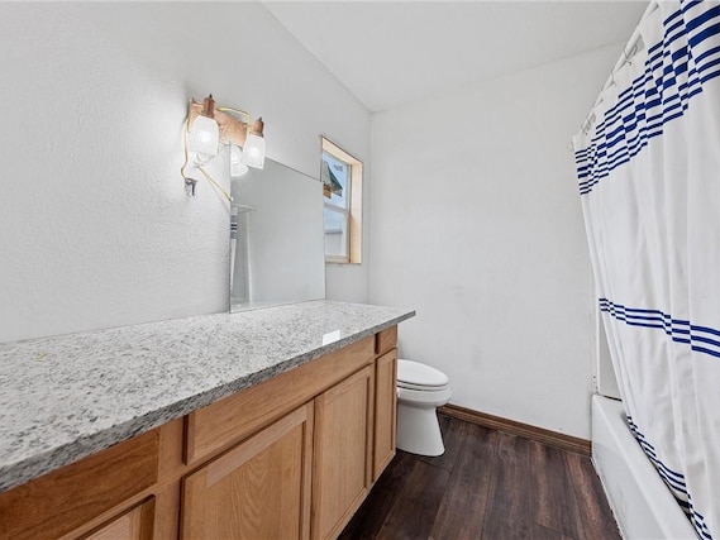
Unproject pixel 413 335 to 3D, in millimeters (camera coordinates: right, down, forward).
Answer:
(410, 525, 2446)

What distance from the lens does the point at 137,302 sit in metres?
1.05

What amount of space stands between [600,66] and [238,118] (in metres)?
2.16

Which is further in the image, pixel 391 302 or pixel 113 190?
pixel 391 302

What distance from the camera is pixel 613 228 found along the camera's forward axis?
1.37 m

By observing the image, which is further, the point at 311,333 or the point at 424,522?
the point at 424,522

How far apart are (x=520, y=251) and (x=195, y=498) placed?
216 cm

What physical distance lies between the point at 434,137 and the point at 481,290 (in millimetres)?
1236

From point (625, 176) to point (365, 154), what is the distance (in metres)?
1.77

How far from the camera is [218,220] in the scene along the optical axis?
4.45 ft

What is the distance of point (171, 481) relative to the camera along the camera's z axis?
0.56 meters

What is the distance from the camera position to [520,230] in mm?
2119

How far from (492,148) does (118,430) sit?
2464mm

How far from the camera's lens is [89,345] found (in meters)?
0.79

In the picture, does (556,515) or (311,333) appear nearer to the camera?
(311,333)

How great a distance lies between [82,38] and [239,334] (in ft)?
3.49

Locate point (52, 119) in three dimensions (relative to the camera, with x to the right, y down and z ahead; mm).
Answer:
(-918, -448, 847)

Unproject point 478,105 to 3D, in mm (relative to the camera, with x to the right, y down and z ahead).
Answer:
(857, -1203, 2276)

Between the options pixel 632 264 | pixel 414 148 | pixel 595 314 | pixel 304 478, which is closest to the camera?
pixel 304 478

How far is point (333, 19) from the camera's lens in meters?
1.68

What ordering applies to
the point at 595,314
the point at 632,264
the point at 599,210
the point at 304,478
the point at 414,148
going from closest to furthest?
1. the point at 304,478
2. the point at 632,264
3. the point at 599,210
4. the point at 595,314
5. the point at 414,148

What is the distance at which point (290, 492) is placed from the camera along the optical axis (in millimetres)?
865

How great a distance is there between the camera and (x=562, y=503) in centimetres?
148
